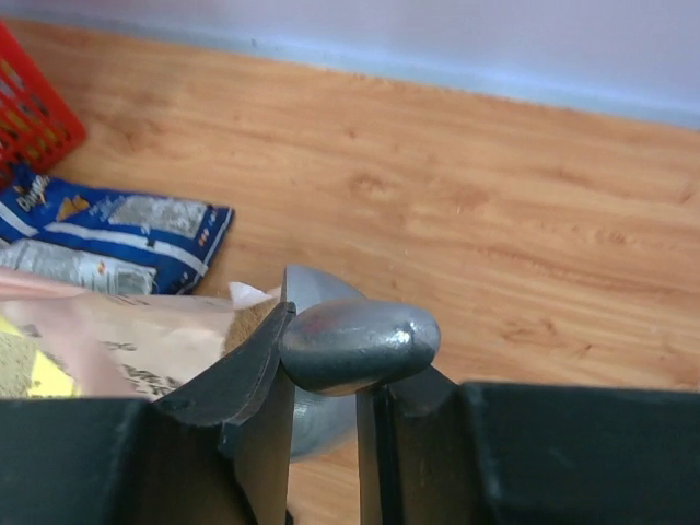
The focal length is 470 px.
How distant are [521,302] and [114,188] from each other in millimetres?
494

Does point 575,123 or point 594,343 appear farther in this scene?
point 575,123

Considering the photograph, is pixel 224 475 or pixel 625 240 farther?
pixel 625 240

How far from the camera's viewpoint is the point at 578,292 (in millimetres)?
493

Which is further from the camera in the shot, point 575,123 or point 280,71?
point 280,71

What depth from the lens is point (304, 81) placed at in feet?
1.98

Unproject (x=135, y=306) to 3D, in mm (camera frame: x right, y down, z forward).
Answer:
(-112, 23, 239)

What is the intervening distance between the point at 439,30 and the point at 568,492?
0.59 m

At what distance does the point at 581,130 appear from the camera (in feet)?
1.81

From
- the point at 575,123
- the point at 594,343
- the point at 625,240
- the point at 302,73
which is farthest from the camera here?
the point at 302,73

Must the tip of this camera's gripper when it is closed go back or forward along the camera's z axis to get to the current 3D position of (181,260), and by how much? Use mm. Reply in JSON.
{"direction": "forward", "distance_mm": 334}

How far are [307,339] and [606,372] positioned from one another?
0.47 metres

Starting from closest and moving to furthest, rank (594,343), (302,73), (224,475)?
(224,475)
(594,343)
(302,73)

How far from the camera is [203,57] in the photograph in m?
0.63

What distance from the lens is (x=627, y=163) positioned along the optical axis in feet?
1.76

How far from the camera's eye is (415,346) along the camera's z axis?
0.07 metres

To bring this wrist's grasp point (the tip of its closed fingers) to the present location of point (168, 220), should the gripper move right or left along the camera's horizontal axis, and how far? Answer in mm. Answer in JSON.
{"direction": "left", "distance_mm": 183}

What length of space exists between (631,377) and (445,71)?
40.2 centimetres

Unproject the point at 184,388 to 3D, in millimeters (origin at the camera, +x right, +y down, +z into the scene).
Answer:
(-29, 22, 81)

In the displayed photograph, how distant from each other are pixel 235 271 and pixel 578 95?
454 millimetres

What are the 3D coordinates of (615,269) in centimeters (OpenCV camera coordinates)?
(27.4, 0.7, 49.9)

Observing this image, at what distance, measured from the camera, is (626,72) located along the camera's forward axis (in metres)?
0.53

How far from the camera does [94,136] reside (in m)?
0.60

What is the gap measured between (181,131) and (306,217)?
0.687ft

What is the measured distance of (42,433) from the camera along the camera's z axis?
0.03 metres

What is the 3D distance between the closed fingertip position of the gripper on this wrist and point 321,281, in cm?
2.9

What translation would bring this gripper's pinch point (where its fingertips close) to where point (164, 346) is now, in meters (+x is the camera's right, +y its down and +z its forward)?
(-0.077, 0.024, 0.078)
